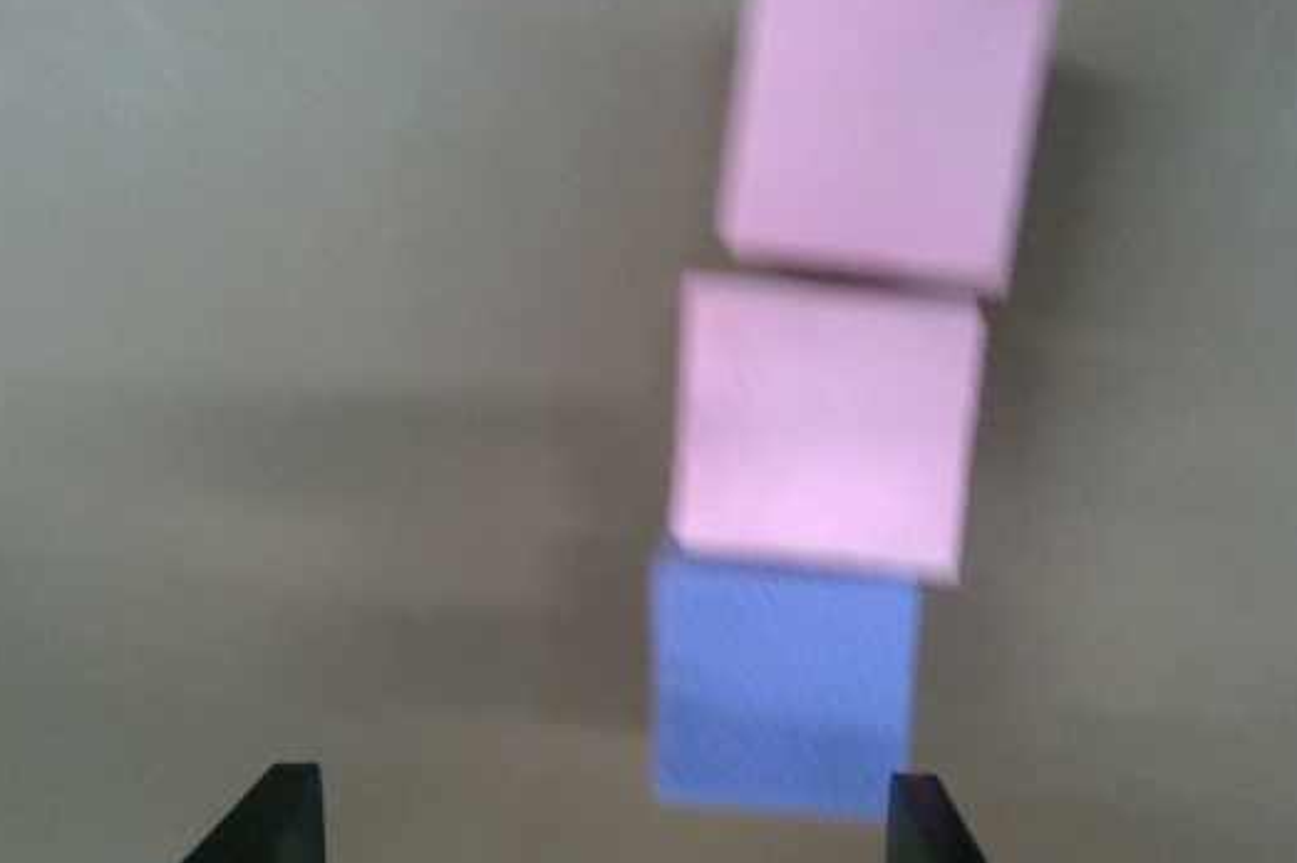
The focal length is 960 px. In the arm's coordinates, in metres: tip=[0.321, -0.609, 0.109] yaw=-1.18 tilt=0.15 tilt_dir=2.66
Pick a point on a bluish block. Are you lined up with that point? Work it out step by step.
Bluish block: pixel (784, 668)
Where the gripper would land: (651, 682)
Offset right in the image ≈ 0.031 m
Offset up in the image ≈ 0.004 m
Image right, in the arm's axes = (cos(yaw), sin(yaw)) = (cos(-1.18), sin(-1.18)) = (0.381, -0.925)
Image up, in the arm's axes = (-sin(yaw), cos(yaw)) = (0.925, 0.381)
Move = offset right * image right + offset up * image up = 0.031 * (0.381, -0.925) + 0.004 * (0.925, 0.381) = (0.016, -0.027) m
New position = tip + move = (0.321, -0.609) + (0.016, -0.027) = (0.337, -0.636) m
Distance to move = sqrt(0.016^2 + (-0.027)^2) = 0.031 m
Lined up (within 0.02 m)? 0.031 >= 0.02, so no
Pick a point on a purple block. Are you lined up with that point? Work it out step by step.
Purple block: pixel (889, 85)
Where the gripper would land: (651, 682)
Offset right in the image ≈ 0.052 m
Offset up in the image ≈ 0.128 m
Image right, in the arm's axes = (cos(yaw), sin(yaw)) = (cos(-1.18), sin(-1.18)) = (0.381, -0.925)
Image up, in the arm's axes = (-sin(yaw), cos(yaw)) = (0.925, 0.381)
Move = offset right * image right + offset up * image up = 0.052 * (0.381, -0.925) + 0.128 * (0.925, 0.381) = (0.138, 0.001) m
New position = tip + move = (0.321, -0.609) + (0.138, 0.001) = (0.459, -0.608) m
Distance to move = sqrt(0.138^2 + 0.001^2) = 0.138 m
Lined up (within 0.02 m)? 0.138 >= 0.02, so no
